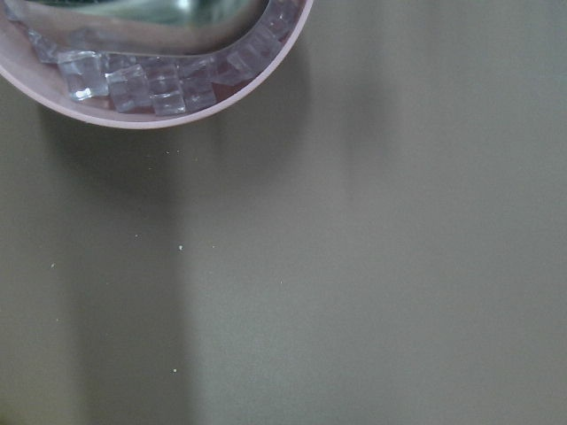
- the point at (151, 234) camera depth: 0.319 m
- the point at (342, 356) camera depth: 0.335 m
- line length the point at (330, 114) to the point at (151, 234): 0.168 m
